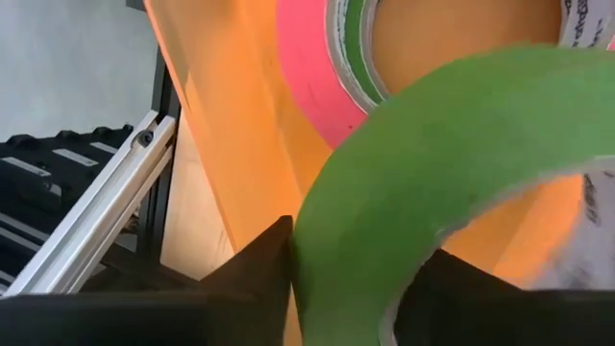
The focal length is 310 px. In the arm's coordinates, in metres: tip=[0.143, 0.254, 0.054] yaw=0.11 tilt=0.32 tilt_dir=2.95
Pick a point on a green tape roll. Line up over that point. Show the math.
Green tape roll: at (452, 163)
Where the gripper would land: (334, 227)
Gap right in the picture ≈ 0.030 m
Gap up in the picture ≈ 0.033 m
Picture right, in the arm's axes = (cos(yaw), sin(yaw)) = (cos(0.11), sin(0.11)) = (0.994, 0.110)
Picture up, in the arm's axes = (-sin(yaw), cos(yaw)) = (-0.110, 0.994)
Move = gap right * picture right + gap up * picture up = 0.030 * (0.994, 0.110) + 0.033 * (-0.110, 0.994) = (0.026, 0.036) m
Target = tip + move = (0.143, 0.254) + (0.026, 0.036) = (0.169, 0.290) m
Length of the move = sqrt(0.026^2 + 0.036^2) = 0.044 m
Already lined up (within 0.02 m)? 0.044 >= 0.02, so no
